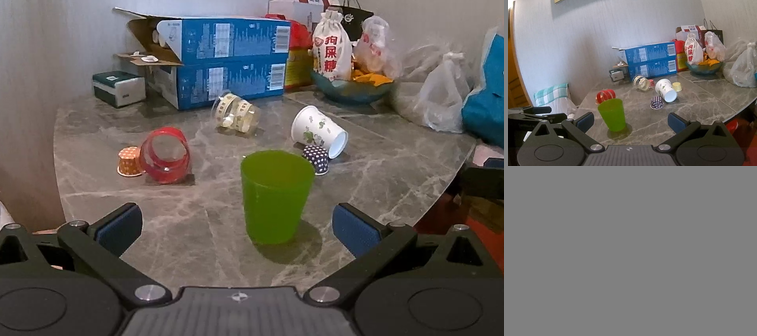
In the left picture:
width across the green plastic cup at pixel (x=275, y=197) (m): 0.062
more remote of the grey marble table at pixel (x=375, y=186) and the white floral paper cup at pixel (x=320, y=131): white floral paper cup
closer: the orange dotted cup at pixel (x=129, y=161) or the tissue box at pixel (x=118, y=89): orange dotted cup
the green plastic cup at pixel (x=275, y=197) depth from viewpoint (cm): 25.9
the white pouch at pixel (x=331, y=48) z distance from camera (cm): 67.5
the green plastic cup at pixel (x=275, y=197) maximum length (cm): 10.0
